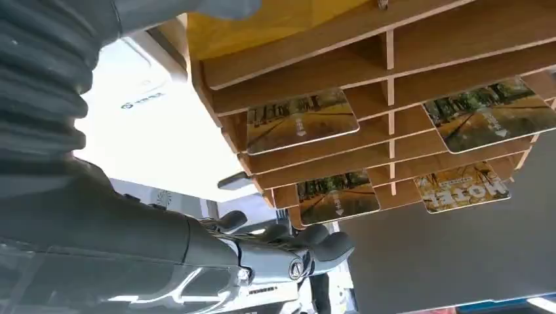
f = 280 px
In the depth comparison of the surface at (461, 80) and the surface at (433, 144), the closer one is the surface at (461, 80).
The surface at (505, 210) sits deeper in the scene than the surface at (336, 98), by 16.8 cm.
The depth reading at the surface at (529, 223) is 30.7 cm.
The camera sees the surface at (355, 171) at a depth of 21.5 cm.
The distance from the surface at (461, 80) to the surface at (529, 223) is 24.9 cm.
